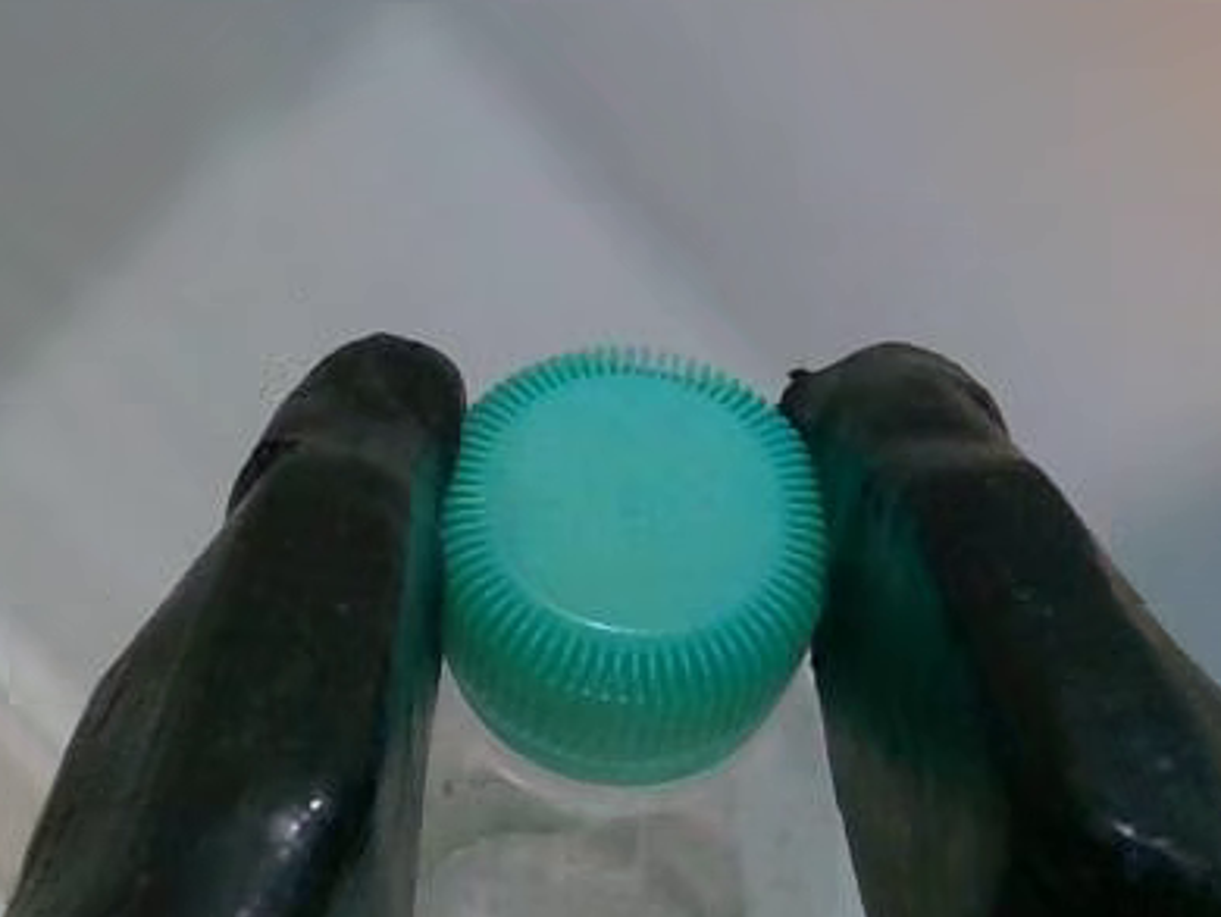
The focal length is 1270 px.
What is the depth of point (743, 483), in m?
0.089
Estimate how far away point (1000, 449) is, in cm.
8.1
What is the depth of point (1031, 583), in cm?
6.6
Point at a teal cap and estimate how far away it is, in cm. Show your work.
Location: (627, 558)
Edge pixels: (635, 355), (635, 787)
Apparent span = 787 - 355 = 432 px
Real span ≈ 3.1 cm
Distance from the camera = focal length × real span / apparent span = 1270 × 3.1 / 432 = 9.1 cm
